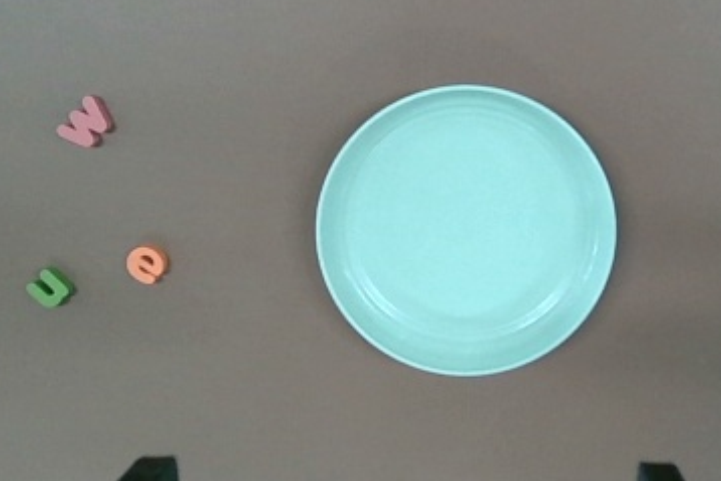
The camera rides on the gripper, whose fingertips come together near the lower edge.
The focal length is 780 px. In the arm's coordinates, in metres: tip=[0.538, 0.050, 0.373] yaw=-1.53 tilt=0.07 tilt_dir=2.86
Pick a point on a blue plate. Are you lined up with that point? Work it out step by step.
Blue plate: at (468, 222)
Spot straight below the gripper: (457, 184)
Error right in the image ≈ 0.007 m
Error up in the image ≈ -0.026 m
Image right, in the arm's axes = (cos(yaw), sin(yaw)) = (cos(-1.53), sin(-1.53)) = (0.041, -0.999)
Image up, in the arm's axes = (-sin(yaw), cos(yaw)) = (0.999, 0.041)
Move = error right × image right + error up × image up = 0.007 × (0.041, -0.999) + (-0.026) × (0.999, 0.041) = (-0.026, -0.008) m
New position = tip + move = (0.538, 0.050) + (-0.026, -0.008) = (0.512, 0.042) m
Distance to move = √((-0.026)² + (-0.008)²) = 0.027 m
Lined up (within 0.02 m)? 0.027 ≥ 0.02, so no
